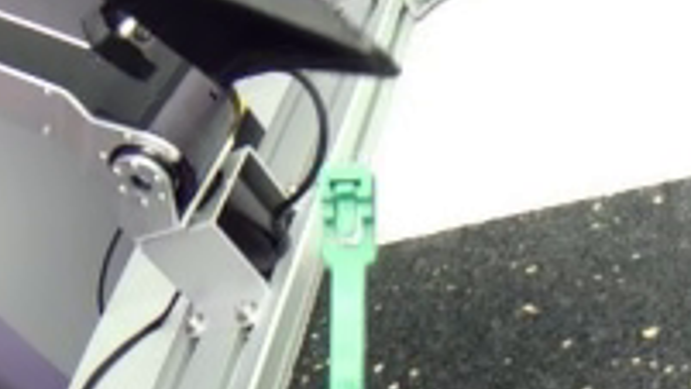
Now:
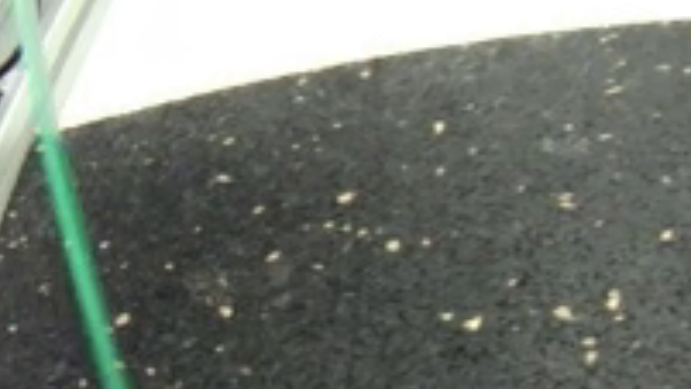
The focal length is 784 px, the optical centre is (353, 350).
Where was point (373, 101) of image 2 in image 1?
[668, 229]
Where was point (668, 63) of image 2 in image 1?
out of view
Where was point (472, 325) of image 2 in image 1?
out of view
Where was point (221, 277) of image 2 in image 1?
out of view
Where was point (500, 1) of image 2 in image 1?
out of view
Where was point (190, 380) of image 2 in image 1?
out of view
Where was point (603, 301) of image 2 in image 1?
out of view
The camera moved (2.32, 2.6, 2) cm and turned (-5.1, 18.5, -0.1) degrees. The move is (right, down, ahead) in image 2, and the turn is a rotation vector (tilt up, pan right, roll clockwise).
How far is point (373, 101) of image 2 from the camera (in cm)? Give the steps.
In image 1: (668, 229)
Lens distortion: too large to triangulate
Depth ≈ 35.3 cm
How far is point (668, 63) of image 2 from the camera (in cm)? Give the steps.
In image 1: out of view, so can't triangulate
Depth ≈ 32.0 cm
